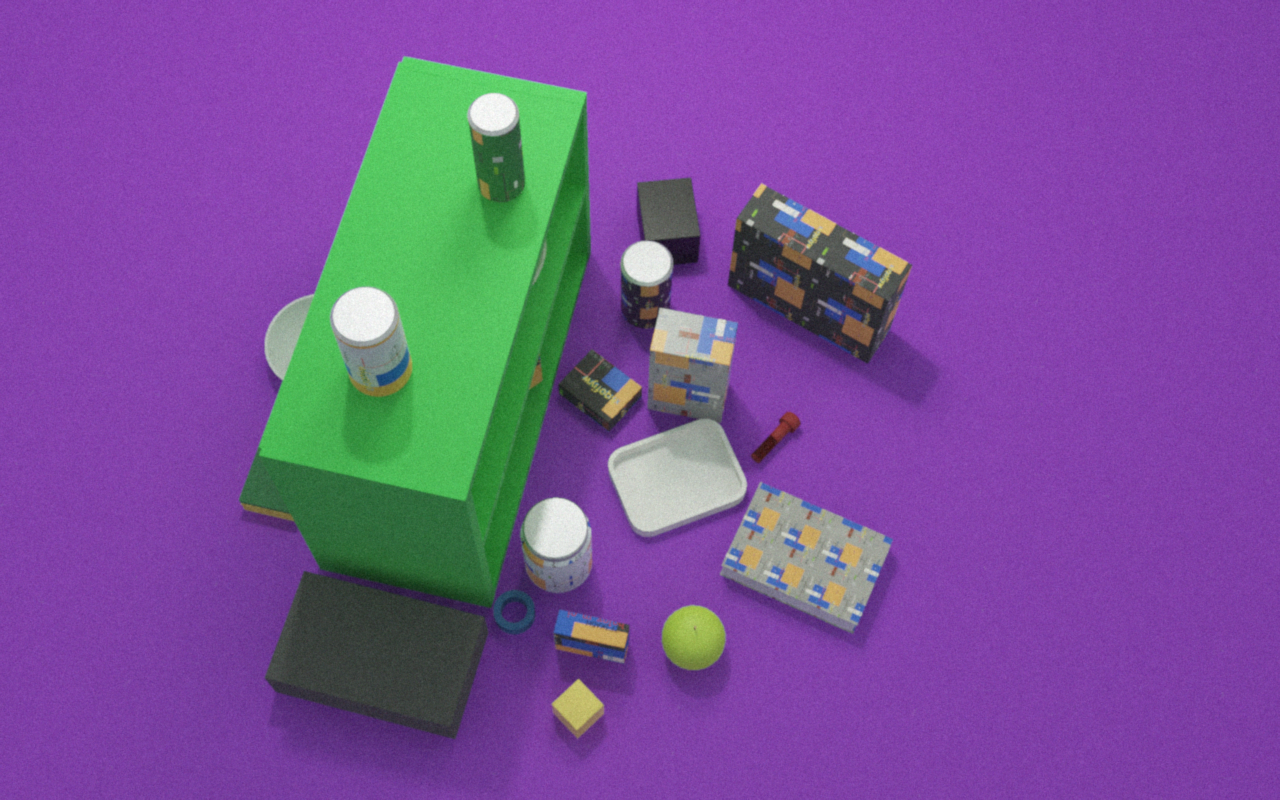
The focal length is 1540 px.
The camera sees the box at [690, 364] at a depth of 1.8 m.
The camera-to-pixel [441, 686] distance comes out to 1.8 m.
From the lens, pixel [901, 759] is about 1.8 m away.
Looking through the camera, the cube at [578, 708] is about 1.8 m away.
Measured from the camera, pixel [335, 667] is 1.8 m away.
